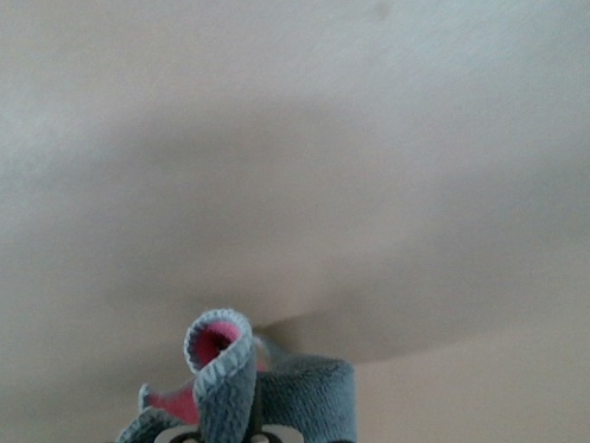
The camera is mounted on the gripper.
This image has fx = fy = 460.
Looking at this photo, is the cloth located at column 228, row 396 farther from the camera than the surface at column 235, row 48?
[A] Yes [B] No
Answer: B
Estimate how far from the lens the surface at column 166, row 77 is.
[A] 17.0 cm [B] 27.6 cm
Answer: B
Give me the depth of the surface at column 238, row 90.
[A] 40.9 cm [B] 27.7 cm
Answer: B
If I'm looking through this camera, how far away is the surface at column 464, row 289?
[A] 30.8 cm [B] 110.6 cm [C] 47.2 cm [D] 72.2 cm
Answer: A
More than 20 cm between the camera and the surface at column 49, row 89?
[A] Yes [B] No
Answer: A
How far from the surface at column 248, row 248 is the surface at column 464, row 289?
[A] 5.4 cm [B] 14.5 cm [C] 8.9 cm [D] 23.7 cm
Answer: B
